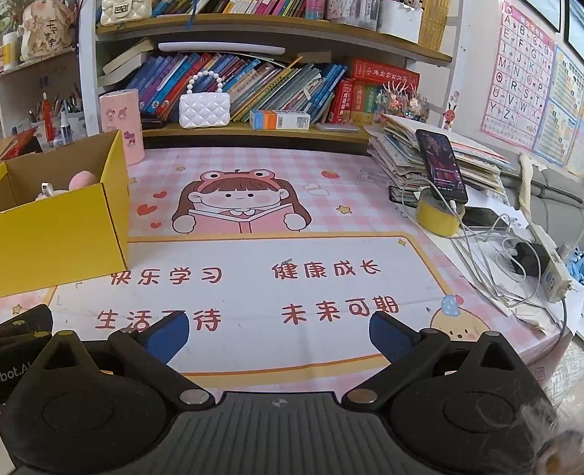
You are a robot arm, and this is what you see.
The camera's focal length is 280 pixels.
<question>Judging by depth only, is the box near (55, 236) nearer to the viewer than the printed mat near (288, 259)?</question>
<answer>Yes.</answer>
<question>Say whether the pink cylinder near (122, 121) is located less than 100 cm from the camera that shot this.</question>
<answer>Yes.</answer>
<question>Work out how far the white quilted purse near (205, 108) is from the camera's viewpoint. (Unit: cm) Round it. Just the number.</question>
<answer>62</answer>
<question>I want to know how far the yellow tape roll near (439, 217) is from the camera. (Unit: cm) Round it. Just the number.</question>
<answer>43</answer>
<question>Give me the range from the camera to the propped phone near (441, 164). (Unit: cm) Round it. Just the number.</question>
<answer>46</answer>
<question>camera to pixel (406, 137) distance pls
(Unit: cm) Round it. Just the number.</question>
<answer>55</answer>
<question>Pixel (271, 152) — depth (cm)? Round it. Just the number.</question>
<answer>65</answer>
